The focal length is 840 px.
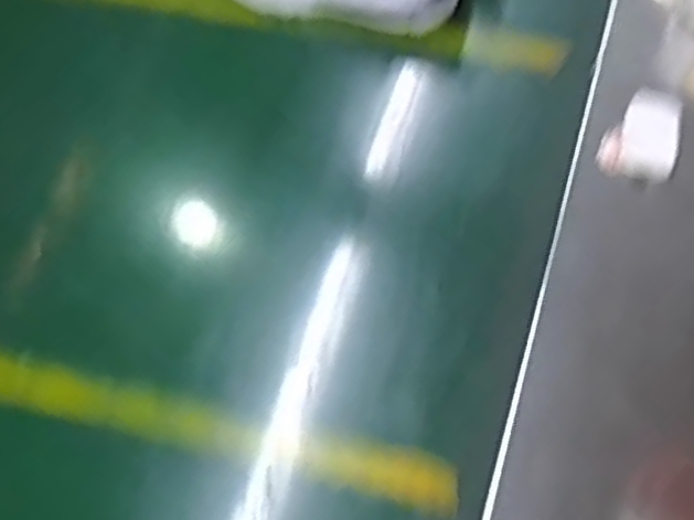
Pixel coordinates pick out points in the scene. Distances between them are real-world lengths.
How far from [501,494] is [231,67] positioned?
0.767m

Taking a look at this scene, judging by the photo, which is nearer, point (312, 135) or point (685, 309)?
point (685, 309)

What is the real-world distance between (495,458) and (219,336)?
62.1 centimetres

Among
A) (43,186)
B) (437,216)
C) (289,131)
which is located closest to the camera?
(437,216)

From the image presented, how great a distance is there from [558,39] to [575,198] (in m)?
0.166

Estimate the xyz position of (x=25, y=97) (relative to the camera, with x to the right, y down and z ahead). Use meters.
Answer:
(-0.358, -0.186, 1.023)

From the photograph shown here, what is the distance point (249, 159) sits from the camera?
1160 millimetres

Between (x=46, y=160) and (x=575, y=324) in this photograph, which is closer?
(x=575, y=324)

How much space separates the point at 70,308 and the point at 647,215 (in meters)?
0.668

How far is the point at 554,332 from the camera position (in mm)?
539

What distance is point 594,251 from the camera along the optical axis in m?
0.558

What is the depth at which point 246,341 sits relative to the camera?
1099mm

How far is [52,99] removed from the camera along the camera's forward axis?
1040 millimetres

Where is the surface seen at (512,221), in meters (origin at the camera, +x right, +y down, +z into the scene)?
(0.119, -0.028, 0.589)

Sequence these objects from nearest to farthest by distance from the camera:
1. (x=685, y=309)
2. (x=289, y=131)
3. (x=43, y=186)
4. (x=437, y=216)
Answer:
(x=685, y=309) < (x=437, y=216) < (x=43, y=186) < (x=289, y=131)

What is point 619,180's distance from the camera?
22.71 inches

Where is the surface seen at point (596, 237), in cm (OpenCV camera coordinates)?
(17.3, -1.5, 56.1)

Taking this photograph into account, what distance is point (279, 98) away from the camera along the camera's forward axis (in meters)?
1.144

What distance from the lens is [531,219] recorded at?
1.914 ft

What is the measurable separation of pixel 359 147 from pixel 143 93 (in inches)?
11.24

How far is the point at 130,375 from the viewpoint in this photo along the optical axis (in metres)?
1.002

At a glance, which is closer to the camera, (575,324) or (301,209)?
(575,324)

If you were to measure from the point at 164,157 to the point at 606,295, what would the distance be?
71.7 centimetres
